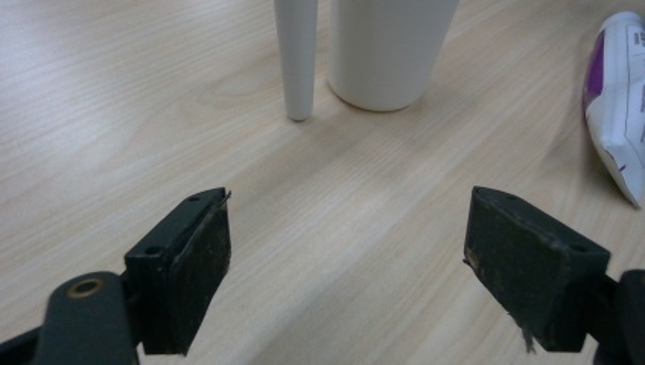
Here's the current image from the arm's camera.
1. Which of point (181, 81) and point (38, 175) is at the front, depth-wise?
Point (38, 175).
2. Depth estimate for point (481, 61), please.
10.5 inches.
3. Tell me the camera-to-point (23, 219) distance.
6.3 inches.
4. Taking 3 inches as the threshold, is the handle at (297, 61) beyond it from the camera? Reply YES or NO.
YES.
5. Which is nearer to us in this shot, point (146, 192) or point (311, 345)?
Point (311, 345).
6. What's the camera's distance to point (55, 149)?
7.4 inches.
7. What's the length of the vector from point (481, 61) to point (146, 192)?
10.4 inches.
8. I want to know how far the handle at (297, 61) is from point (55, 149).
5.8 inches.
